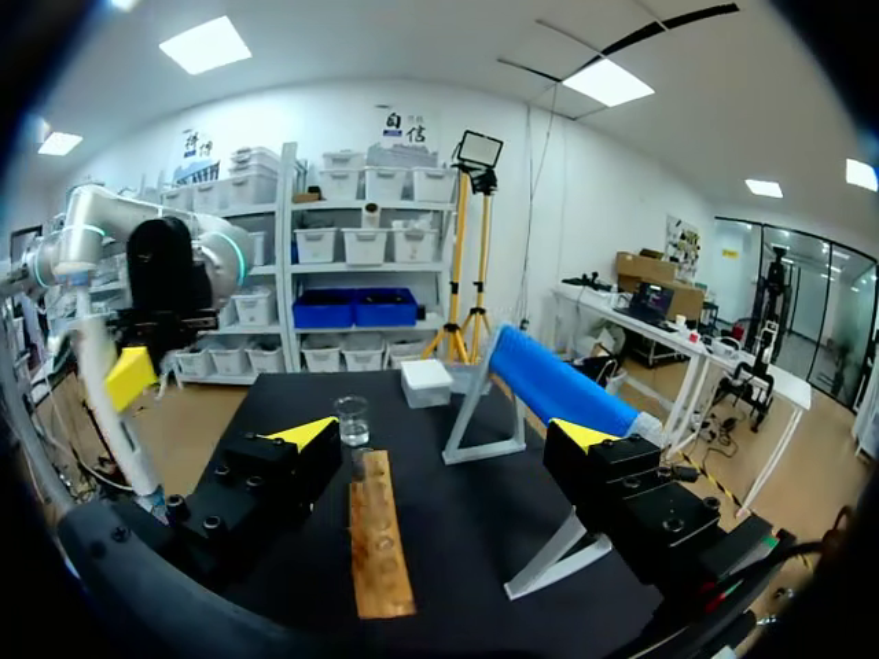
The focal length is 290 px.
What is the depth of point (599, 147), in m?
2.517
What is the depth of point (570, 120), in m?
2.361
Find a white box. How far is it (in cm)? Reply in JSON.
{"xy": [427, 382], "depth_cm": 66.0}
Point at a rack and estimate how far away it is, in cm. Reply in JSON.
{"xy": [378, 538], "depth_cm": 24.8}
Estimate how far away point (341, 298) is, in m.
2.148
